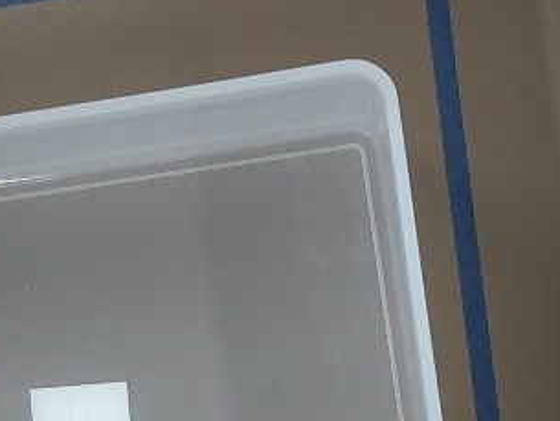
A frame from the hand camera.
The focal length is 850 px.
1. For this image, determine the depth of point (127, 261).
38.5 cm
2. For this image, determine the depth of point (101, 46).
39.0 cm
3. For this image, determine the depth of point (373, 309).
37.0 cm
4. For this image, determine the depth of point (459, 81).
36.9 cm
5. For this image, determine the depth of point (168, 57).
38.6 cm
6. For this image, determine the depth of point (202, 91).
27.8 cm
